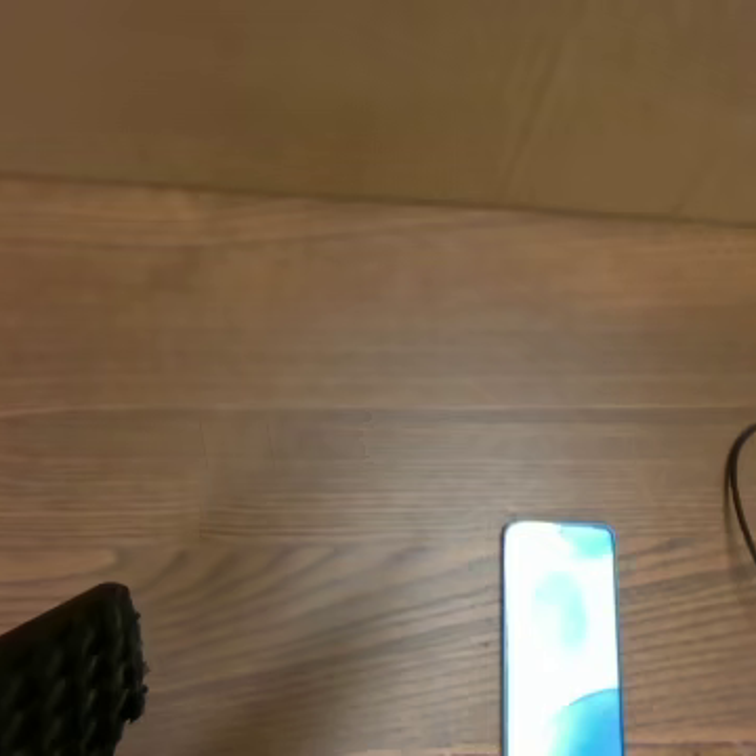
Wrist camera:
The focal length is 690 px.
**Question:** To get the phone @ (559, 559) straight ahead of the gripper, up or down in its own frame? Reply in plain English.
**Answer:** Go down.

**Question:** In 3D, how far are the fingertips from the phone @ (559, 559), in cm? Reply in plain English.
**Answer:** The phone is 36.8 cm away.

